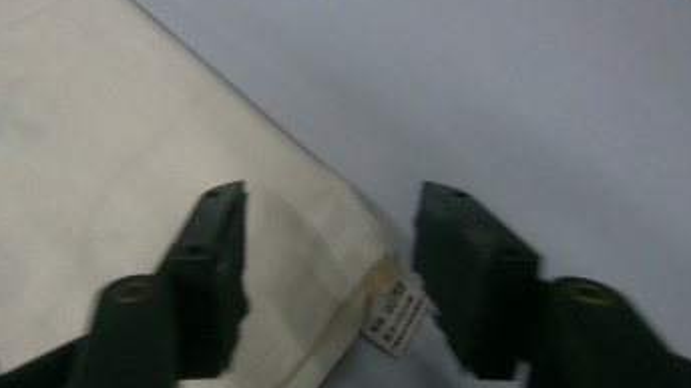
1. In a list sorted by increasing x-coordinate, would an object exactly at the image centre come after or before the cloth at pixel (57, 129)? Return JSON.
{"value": "after"}
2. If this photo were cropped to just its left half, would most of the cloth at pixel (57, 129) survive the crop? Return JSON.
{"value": "yes"}
